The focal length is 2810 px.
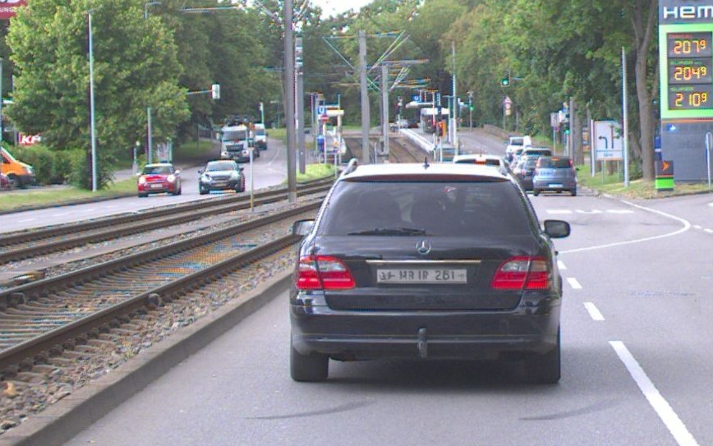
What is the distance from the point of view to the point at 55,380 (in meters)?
18.3

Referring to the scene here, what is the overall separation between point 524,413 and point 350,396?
1.56 m

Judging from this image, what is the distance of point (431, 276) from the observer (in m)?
17.2

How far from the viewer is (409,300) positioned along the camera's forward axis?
17.1 meters

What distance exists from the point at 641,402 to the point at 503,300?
1.21 m

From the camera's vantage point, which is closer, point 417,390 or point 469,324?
point 469,324

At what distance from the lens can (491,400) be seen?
58.5 feet

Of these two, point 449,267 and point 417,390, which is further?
point 417,390

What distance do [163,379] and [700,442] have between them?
417 cm

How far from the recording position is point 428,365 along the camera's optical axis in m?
17.3

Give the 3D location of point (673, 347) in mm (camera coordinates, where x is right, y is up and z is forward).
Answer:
(2549, -992, 22507)

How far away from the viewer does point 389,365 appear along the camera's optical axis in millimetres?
17382

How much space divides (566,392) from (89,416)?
13.3 ft

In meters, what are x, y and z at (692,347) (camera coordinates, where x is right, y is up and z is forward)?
(2.70, -0.99, 22.51)

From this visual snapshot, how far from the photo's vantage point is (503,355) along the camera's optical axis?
17105 millimetres

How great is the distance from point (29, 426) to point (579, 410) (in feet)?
12.6

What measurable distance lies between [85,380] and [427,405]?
2.24m

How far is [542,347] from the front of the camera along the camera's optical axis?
17202 millimetres

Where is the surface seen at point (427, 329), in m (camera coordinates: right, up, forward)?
(0.43, -0.65, 17.17)

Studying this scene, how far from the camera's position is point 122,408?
16.2 meters
